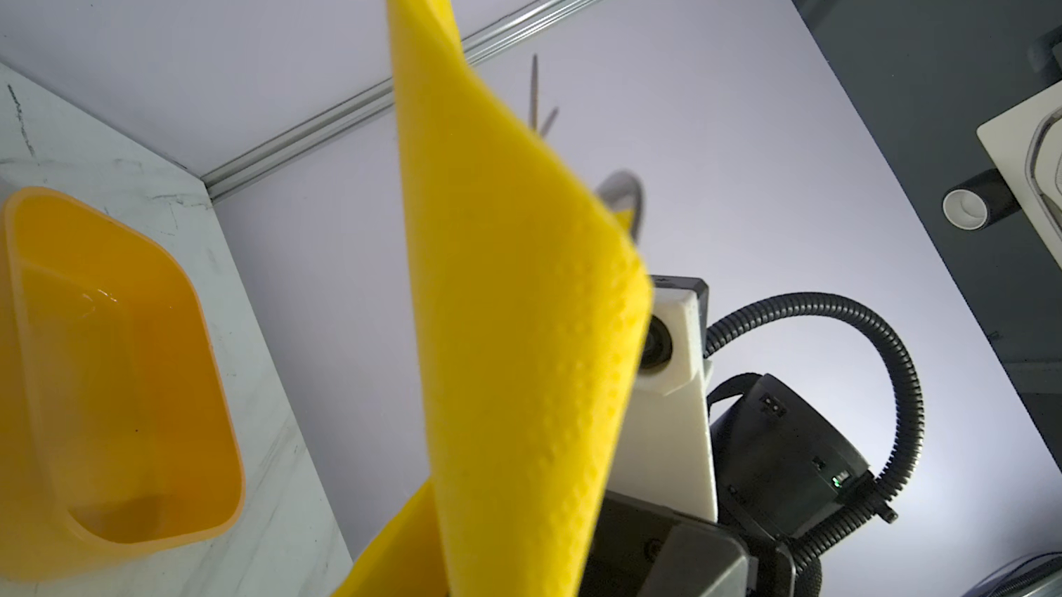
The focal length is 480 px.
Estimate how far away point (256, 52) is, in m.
0.593
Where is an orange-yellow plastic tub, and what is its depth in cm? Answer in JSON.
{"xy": [96, 456], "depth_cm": 34.8}
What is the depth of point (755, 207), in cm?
72.5
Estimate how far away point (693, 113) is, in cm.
74.5
